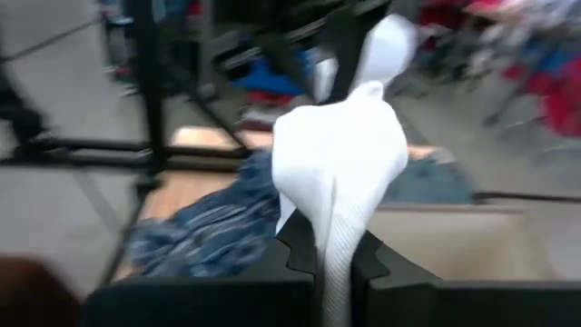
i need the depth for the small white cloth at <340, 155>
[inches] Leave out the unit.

3.5

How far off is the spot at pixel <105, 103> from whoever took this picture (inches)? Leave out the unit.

86.1

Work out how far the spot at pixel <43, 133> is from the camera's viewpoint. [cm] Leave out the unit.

59.2

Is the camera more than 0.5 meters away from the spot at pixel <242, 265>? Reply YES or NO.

NO.

